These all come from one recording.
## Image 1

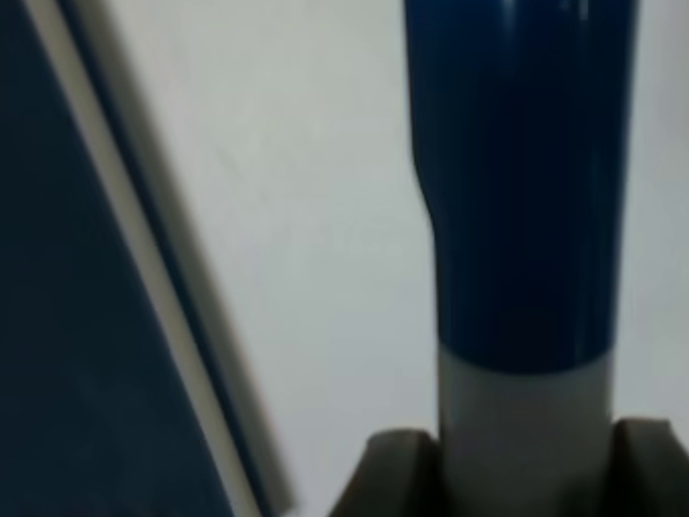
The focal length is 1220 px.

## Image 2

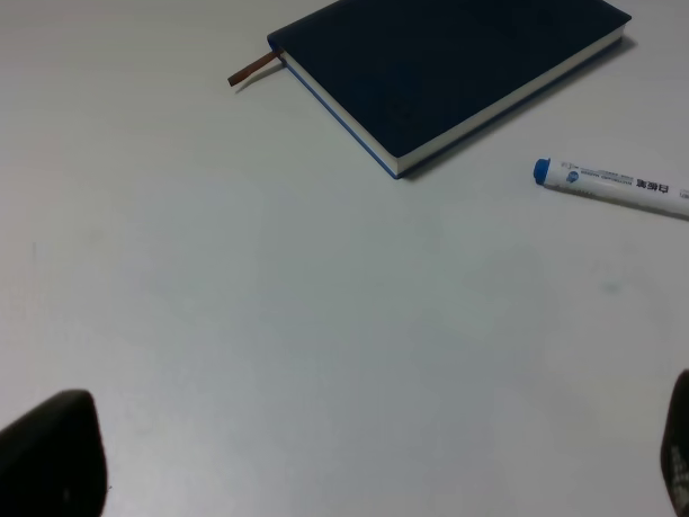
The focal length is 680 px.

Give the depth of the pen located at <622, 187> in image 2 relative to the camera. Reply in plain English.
The camera is 41.9 cm from the pen located at <622, 187> in image 2.

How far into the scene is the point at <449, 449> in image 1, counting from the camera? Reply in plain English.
Around 10.5 cm.

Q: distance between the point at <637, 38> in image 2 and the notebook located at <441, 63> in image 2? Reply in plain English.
Estimated: 15.6 cm.

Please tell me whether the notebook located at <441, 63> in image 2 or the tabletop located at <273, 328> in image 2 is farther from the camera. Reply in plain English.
My answer is the notebook.

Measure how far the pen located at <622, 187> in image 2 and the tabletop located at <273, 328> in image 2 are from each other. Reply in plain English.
Approximately 22.9 cm.

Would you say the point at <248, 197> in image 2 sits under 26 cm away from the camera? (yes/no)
No.

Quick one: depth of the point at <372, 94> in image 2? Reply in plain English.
I'd say 46.3 cm.

